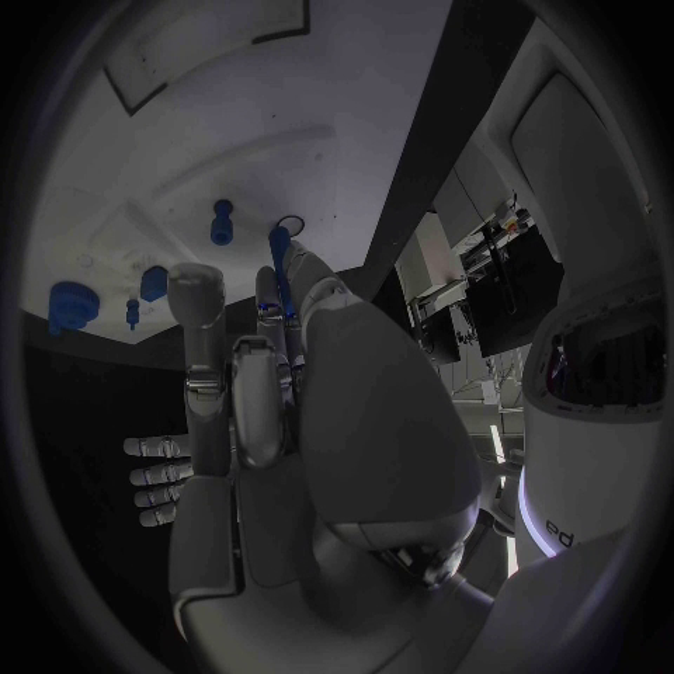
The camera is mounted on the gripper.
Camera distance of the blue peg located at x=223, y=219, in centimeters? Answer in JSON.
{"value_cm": 9.1}

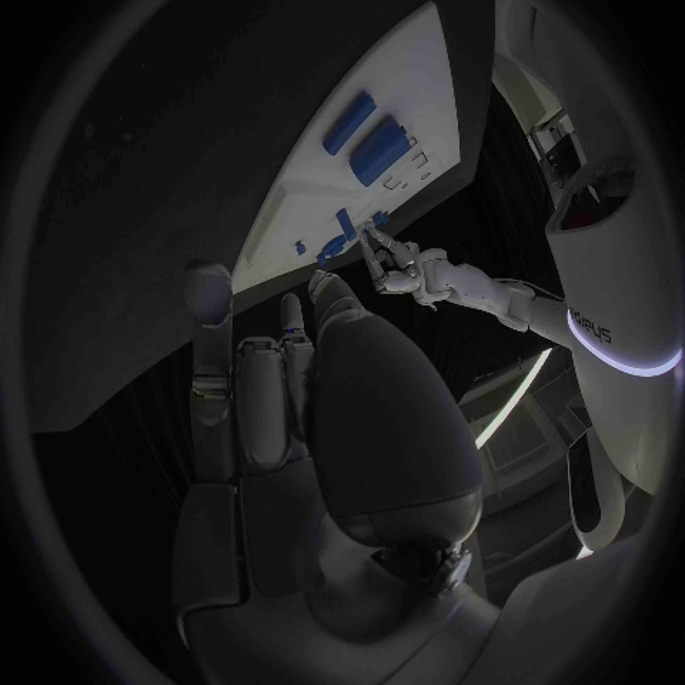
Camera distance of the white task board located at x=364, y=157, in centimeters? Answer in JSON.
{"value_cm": 15.1}

